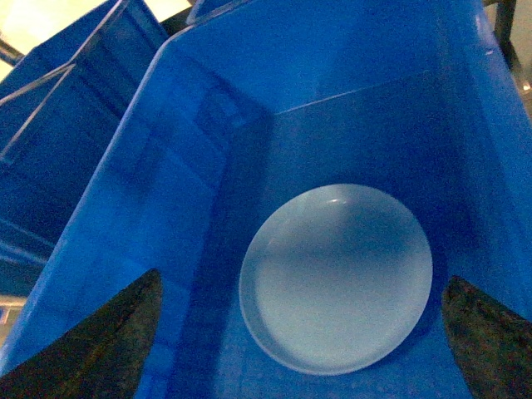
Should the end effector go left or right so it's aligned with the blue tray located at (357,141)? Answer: Right
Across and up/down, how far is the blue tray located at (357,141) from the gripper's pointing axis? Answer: Right by 91 millimeters / down by 66 millimeters
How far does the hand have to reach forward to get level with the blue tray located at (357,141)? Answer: 322 millimeters
